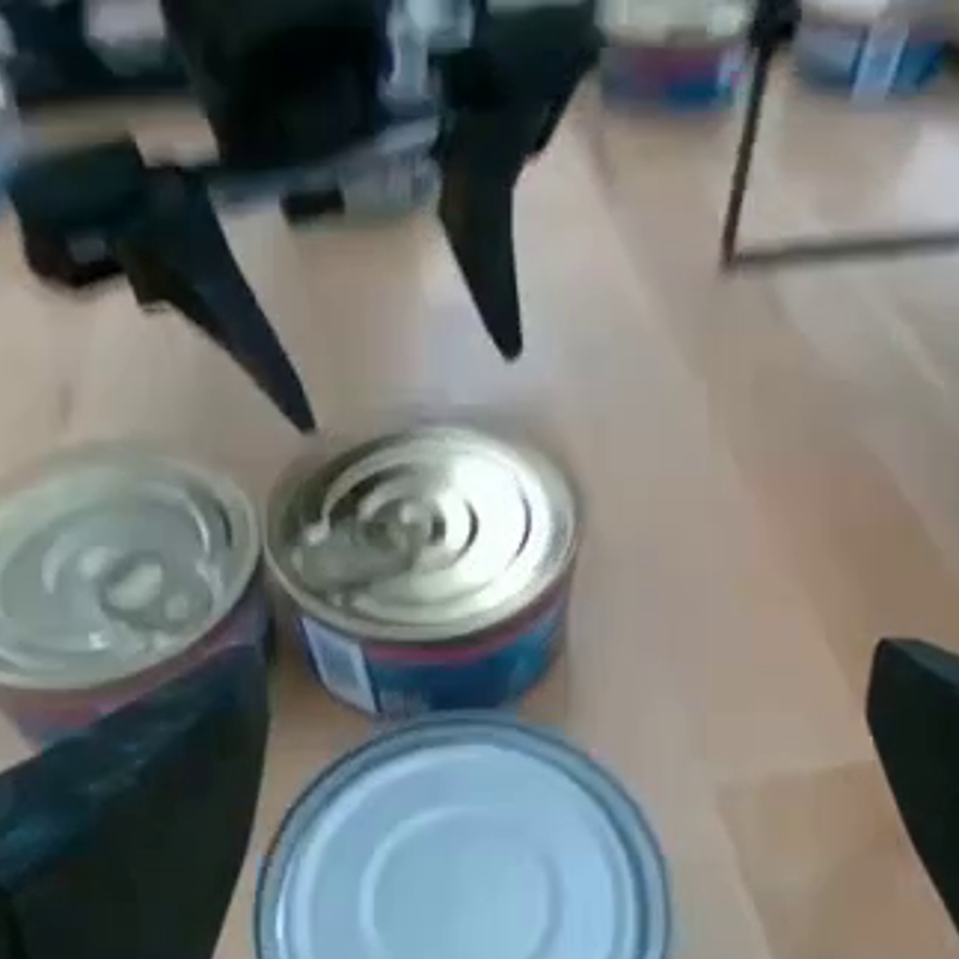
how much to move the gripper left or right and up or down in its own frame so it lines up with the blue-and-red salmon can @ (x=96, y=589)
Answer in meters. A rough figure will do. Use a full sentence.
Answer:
To center the blue-and-red salmon can @ (x=96, y=589) on the tool axis, the gripper moves 0.11 meters left and 0.05 meters down.
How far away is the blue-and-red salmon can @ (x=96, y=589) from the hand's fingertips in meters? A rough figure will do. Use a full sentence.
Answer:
The distance from the fingertips to the blue-and-red salmon can @ (x=96, y=589) is 0.18 meters.
